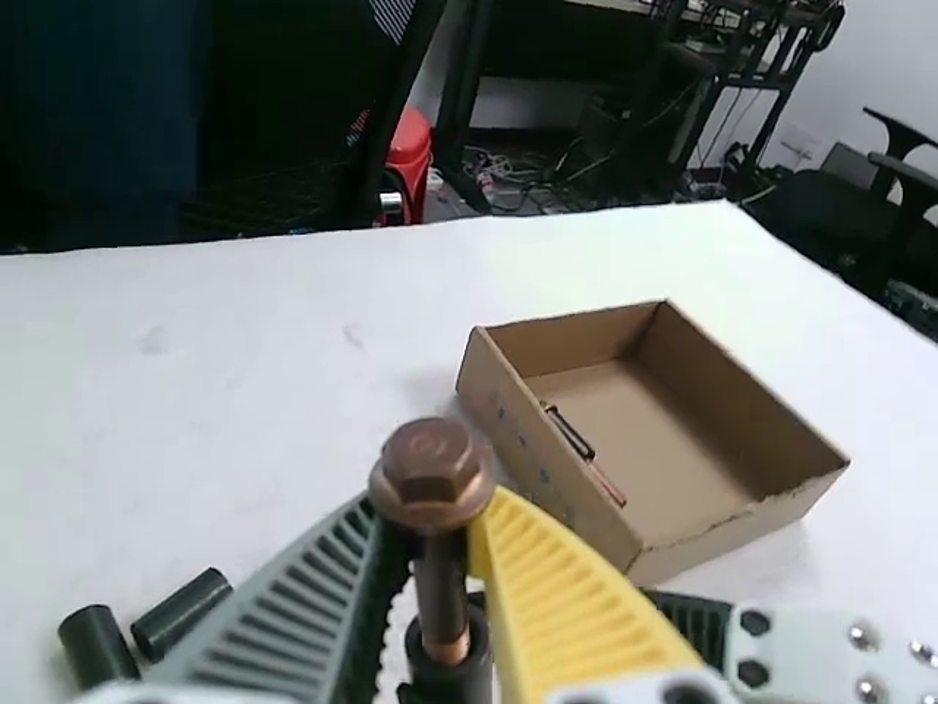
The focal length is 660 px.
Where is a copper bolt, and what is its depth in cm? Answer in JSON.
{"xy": [428, 475], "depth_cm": 11.2}
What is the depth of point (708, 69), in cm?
200.7
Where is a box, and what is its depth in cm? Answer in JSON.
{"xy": [506, 417], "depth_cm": 34.9}
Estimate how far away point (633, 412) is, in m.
0.416
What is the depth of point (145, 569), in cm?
27.9
